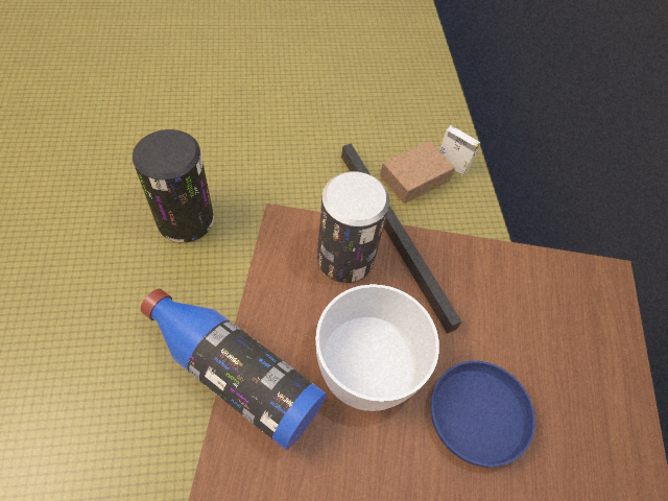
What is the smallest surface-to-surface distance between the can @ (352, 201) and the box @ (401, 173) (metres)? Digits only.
0.08
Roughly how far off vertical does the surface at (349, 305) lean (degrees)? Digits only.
6
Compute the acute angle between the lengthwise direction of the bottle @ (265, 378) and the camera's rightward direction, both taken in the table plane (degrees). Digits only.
36
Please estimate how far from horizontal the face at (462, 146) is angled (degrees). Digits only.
89
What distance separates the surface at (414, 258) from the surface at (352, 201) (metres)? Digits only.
0.13
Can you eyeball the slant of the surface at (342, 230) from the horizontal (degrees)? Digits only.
90
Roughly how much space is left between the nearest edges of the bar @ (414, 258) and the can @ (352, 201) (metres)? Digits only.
0.03
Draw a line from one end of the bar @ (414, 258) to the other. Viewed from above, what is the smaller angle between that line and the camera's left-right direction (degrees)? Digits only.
65
